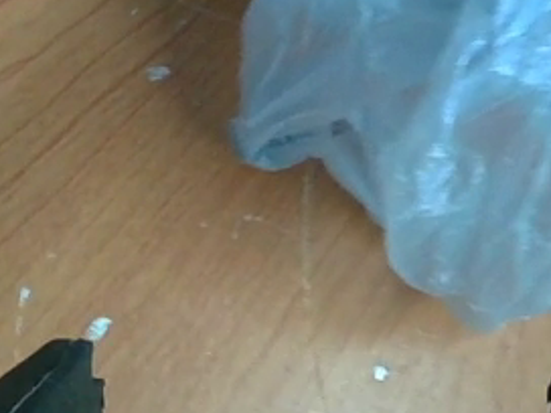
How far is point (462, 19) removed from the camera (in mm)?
154

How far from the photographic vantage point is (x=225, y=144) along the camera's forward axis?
0.714 ft

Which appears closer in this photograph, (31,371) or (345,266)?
(31,371)

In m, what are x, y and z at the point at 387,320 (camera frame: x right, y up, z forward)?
(0.032, -0.032, 0.230)

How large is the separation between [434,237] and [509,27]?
0.052 meters

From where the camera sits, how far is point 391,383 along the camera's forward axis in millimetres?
226

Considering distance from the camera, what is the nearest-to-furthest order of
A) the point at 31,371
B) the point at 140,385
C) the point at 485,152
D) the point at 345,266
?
the point at 31,371 < the point at 485,152 < the point at 140,385 < the point at 345,266

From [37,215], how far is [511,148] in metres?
0.109

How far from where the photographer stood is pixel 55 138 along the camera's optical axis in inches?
7.66

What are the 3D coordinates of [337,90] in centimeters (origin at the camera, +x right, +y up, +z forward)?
(1.4, 2.5, 17.1)

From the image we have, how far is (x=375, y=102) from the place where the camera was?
0.166 metres

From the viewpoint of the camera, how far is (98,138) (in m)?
0.200

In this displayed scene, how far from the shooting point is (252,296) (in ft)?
0.691

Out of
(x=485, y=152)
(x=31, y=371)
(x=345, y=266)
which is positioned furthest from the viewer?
(x=345, y=266)

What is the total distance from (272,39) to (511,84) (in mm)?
54

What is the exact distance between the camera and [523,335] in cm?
25.5

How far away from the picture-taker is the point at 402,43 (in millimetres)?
158

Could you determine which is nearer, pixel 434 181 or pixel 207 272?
pixel 434 181

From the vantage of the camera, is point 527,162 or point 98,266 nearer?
point 527,162

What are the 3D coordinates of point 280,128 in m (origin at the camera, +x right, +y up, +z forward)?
(0.001, 0.019, 0.188)

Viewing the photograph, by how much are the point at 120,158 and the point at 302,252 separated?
0.184 feet

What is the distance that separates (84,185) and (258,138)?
0.143ft

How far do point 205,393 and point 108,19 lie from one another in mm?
99
